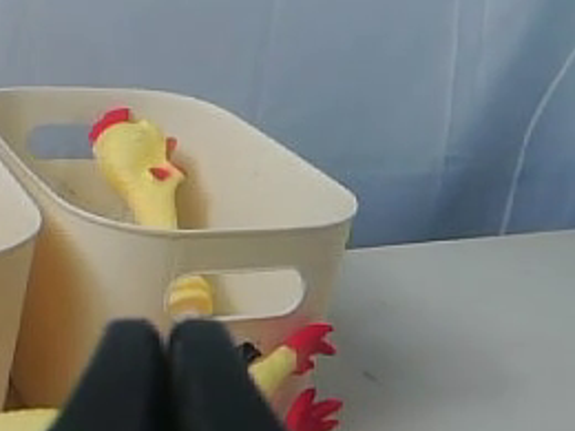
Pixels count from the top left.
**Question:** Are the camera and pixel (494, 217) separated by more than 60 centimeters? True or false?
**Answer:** true

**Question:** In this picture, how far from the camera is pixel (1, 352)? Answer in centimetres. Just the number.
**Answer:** 49.9

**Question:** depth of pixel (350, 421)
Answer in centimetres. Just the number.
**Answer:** 68.1

